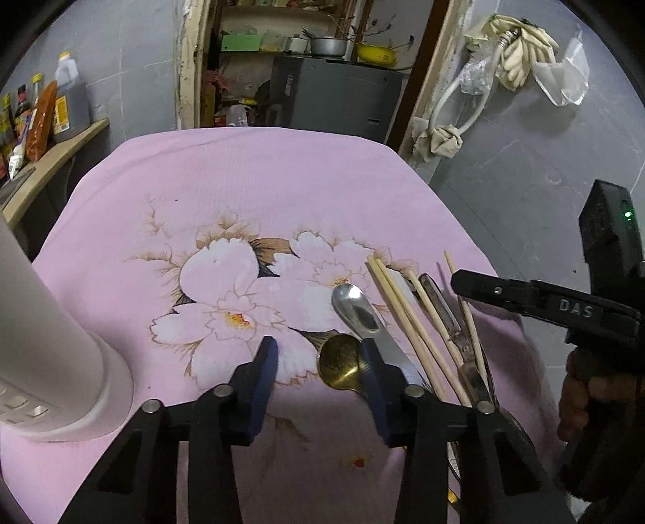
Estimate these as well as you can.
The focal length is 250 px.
The point at [215, 358] is how far from the camera?
0.115 m
The point at [167, 148] is how far from the camera?
0.237 m
The point at [260, 103] is how far from the camera?
1.236 m
The point at [142, 339] is how far from the camera?
0.113 m
